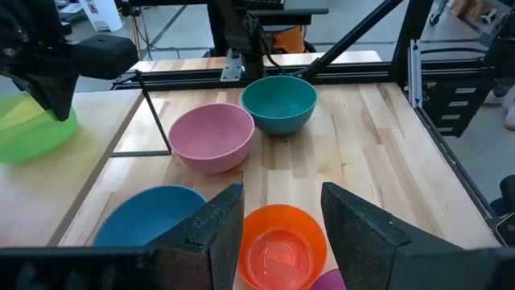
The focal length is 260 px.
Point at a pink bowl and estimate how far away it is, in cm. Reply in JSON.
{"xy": [210, 135], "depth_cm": 51.1}
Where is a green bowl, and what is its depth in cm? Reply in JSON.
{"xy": [278, 97], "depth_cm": 57.9}
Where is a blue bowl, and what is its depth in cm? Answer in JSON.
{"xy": [166, 204], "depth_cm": 37.7}
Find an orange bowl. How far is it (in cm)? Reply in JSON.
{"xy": [283, 249], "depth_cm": 36.5}
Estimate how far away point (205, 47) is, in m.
2.731
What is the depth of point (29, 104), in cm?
35.3
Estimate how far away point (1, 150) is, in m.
0.291
